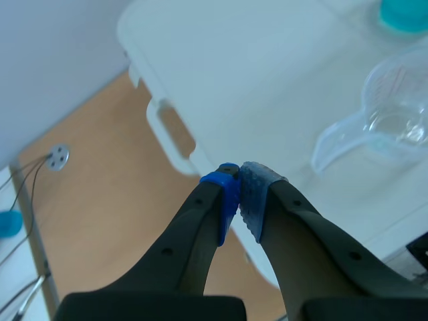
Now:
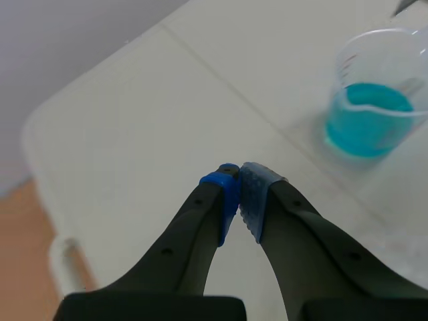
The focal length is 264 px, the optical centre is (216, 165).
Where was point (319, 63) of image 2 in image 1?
out of view
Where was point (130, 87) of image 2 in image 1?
out of view
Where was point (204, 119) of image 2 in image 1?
[265, 12]
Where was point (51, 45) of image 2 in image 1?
out of view
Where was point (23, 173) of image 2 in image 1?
[93, 83]
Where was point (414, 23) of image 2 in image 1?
out of view
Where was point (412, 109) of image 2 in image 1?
out of view
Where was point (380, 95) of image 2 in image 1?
out of view
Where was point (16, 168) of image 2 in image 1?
[87, 77]
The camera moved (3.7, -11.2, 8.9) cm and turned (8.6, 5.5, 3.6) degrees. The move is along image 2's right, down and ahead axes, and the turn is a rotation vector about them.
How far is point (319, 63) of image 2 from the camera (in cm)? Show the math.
Match in image 1: out of view, so can't triangulate
Estimated depth: about 33.4 cm
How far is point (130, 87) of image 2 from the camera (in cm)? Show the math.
Match in image 1: out of view, so can't triangulate
Estimated depth: about 38.5 cm
